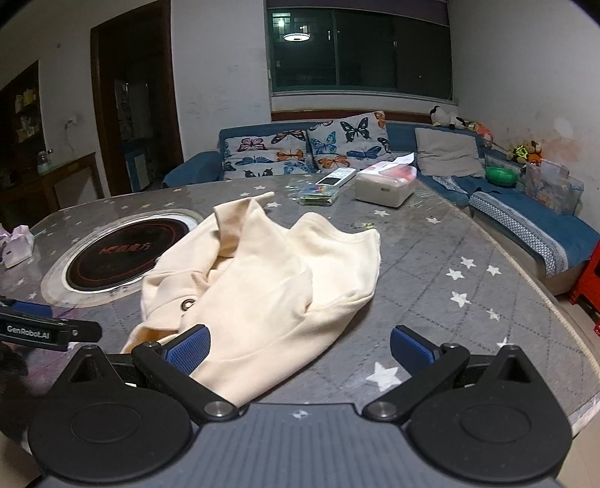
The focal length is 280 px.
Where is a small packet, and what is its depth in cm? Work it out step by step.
Location: (323, 195)
Endpoints: (299, 194), (337, 195)
Size in the image = sqrt((337 - 299)^2 + (195 - 194)^2) = 38 px
Real size ≈ 7.0 cm
Distance from the camera = focal length * real size / size in the image = 280 * 7.0 / 38 = 51.6 cm
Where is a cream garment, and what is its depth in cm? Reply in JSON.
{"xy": [273, 292], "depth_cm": 24.9}
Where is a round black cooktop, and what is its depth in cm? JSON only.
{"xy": [126, 253], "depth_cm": 39.4}
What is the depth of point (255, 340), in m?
0.202
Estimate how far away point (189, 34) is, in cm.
157.6
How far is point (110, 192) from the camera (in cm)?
221.5
